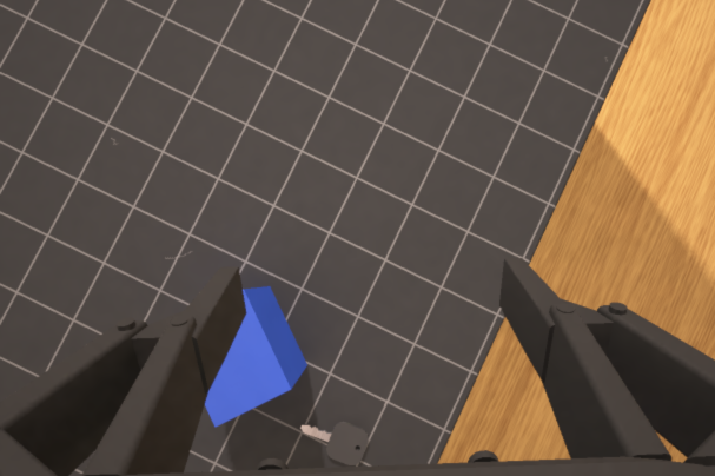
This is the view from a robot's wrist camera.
Question: Check the wrist cam and decide if the hand goes up or down to aim at the key.
Answer: down

Question: I'm aiming for pixel (145, 28): left or right from here?
Answer: left

Question: How far apart are the jaw tips and the block? A rough figure will do. Write numbers in words.
Answer: thirteen centimetres

Question: from the fingertips, is pixel (416, 46) under 40 centimetres away
Reply YES or NO.
Answer: YES

Question: Looking down the gripper's axis, how far ahead of the tips is pixel (145, 28)? A rough figure will do. Write numbers in words.
Answer: twenty-four centimetres

